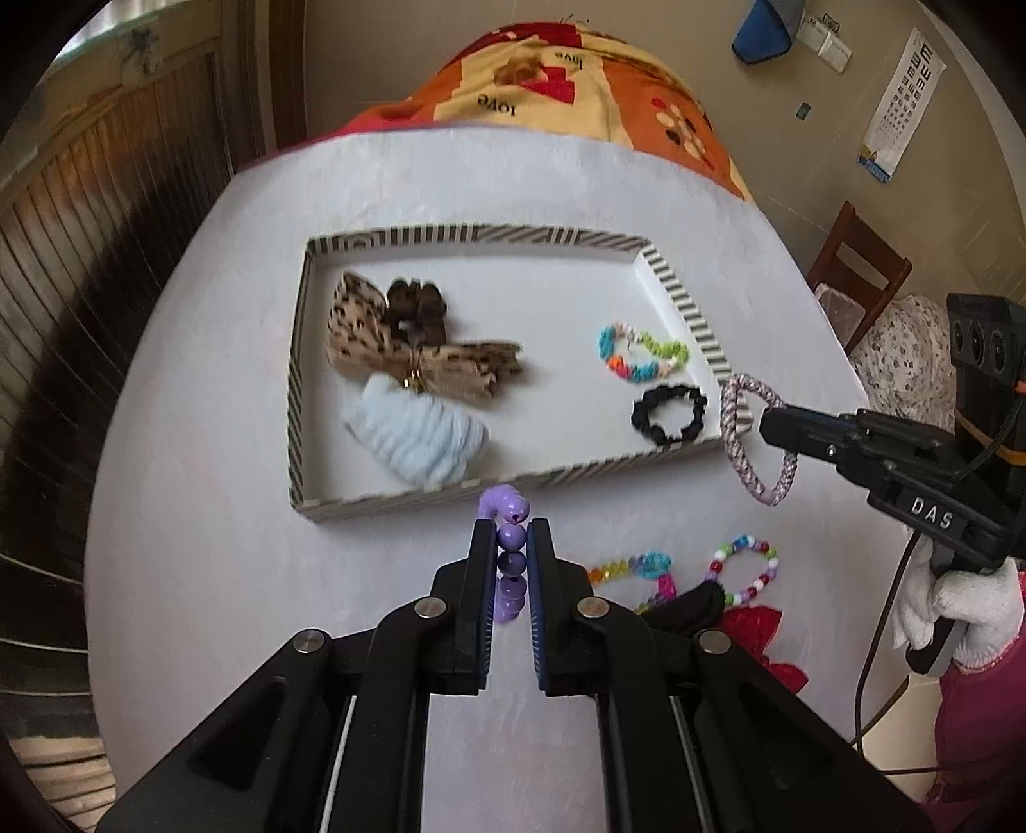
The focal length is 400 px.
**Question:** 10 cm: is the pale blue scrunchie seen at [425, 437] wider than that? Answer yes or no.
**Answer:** no

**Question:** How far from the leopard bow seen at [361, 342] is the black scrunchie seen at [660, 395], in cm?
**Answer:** distance from the black scrunchie seen at [660, 395] to the leopard bow seen at [361, 342] is roughly 22.4 cm

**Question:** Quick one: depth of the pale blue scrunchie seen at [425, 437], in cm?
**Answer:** Measured from the camera, the pale blue scrunchie seen at [425, 437] is 21.1 cm away.

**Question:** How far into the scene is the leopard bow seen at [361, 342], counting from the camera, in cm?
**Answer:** The leopard bow seen at [361, 342] is at a depth of 23.8 cm.

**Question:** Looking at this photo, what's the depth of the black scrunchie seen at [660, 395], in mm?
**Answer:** From the viewpoint of this photo, the black scrunchie seen at [660, 395] is 295 mm away.

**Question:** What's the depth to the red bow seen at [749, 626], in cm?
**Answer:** From the lens, the red bow seen at [749, 626] is about 21.9 cm away.

